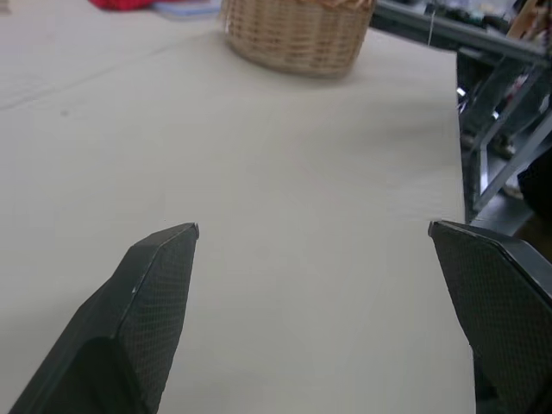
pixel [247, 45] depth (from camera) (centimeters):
46
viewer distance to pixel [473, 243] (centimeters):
8
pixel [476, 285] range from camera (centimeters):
8
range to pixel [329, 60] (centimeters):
44
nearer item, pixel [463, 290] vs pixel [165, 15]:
pixel [463, 290]
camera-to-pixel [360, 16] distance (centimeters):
42
